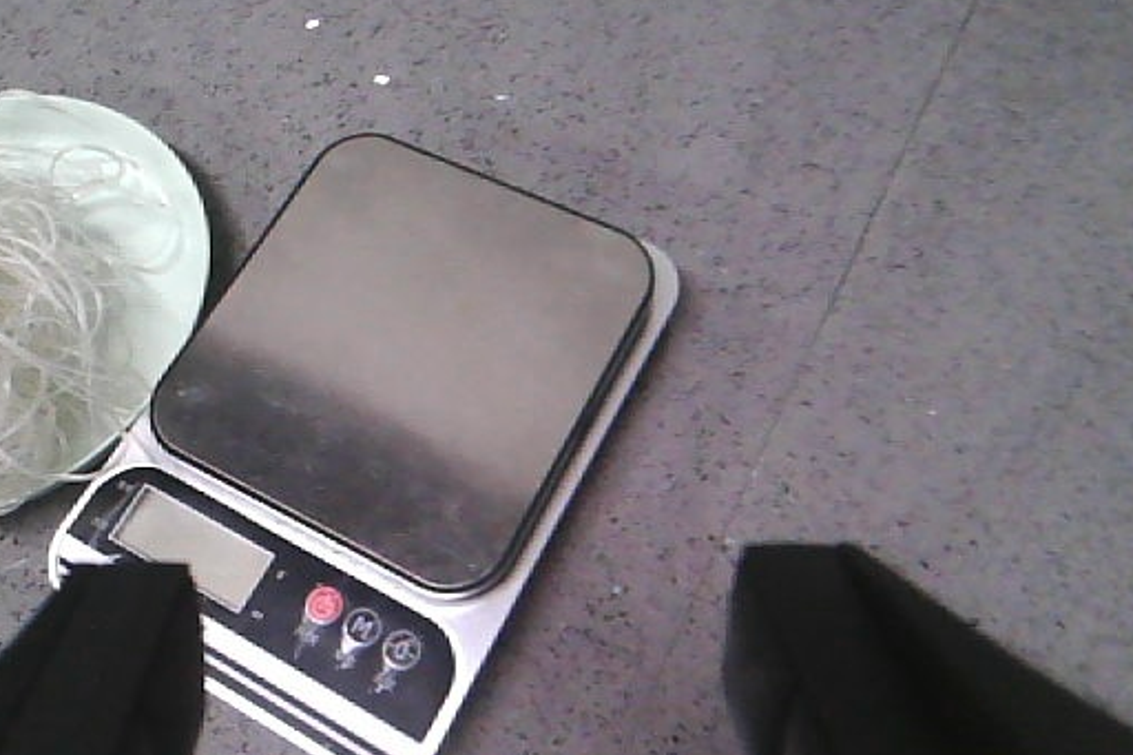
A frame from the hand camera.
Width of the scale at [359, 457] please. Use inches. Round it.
5 inches
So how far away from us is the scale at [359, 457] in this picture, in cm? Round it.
35 centimetres
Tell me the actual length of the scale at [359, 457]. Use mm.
197 millimetres
